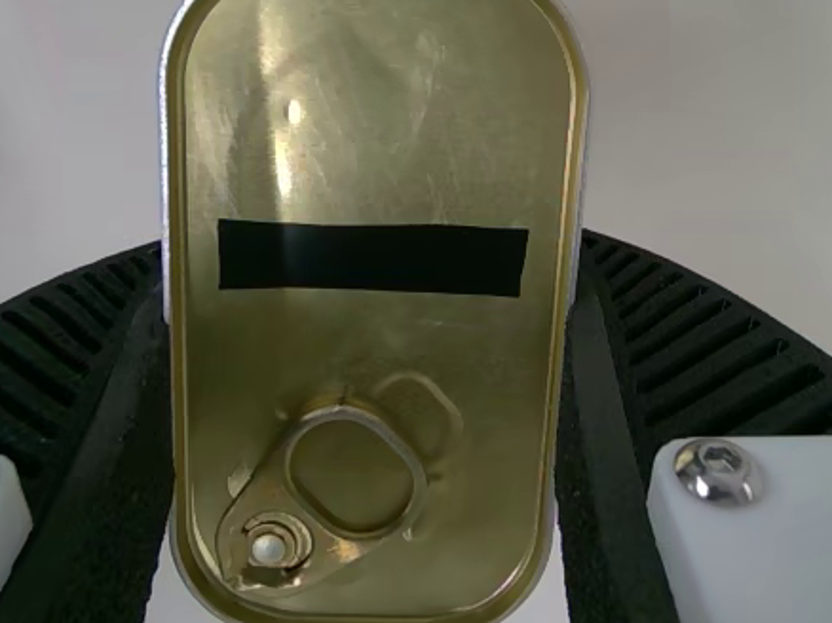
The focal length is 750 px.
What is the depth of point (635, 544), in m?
0.06
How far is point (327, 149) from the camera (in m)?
0.10
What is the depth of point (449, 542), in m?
0.10
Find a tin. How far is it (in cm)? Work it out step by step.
Location: (371, 147)
Opposite edges: (164, 292), (574, 292)
Size in pixels = 574 - 164 = 410 px
True size ≈ 5.4 cm
Distance = focal length · true size / size in pixels = 750 · 5.4 / 410 = 9.9 cm
